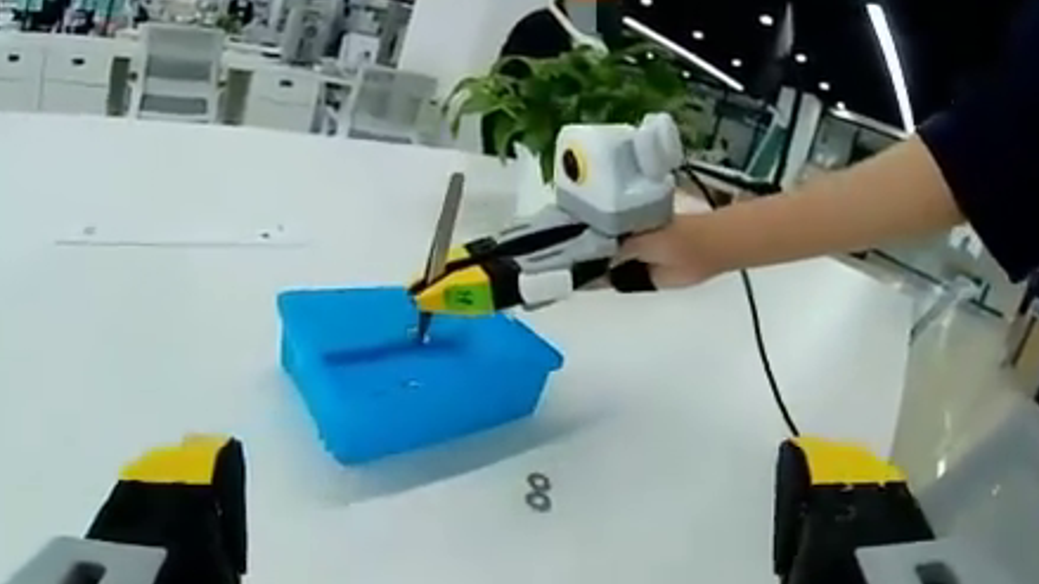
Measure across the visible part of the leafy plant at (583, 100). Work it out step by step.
Physical span ≈ 31.0 cm
Edges: (493, 132), (676, 68)
Span in the image = √((676 - 493)² + (132 - 68)²) = 194 px
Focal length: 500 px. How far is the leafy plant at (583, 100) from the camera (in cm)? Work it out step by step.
Depth = focal length × physical span / span in the image = 500 × 31.0 / 194 = 79.9 cm
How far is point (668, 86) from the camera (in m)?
0.726
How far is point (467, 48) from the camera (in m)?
3.300
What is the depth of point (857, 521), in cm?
6.0
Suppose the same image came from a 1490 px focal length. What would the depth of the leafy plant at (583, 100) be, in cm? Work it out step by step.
Depth = focal length × physical span / span in the image = 1490 × 31.0 / 194 = 238.1 cm
